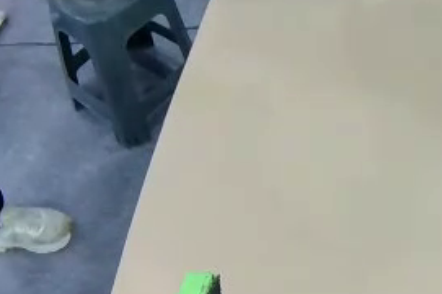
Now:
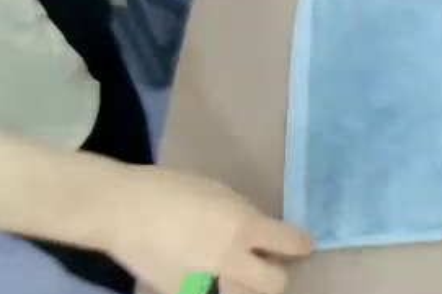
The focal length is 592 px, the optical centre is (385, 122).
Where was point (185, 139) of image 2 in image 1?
[178, 160]
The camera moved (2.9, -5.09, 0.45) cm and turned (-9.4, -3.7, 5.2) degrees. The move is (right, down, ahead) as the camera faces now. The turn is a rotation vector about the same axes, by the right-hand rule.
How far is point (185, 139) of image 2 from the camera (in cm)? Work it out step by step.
In image 1: (178, 160)
Lens distortion: too large to triangulate
Estimated depth ≈ 51.9 cm
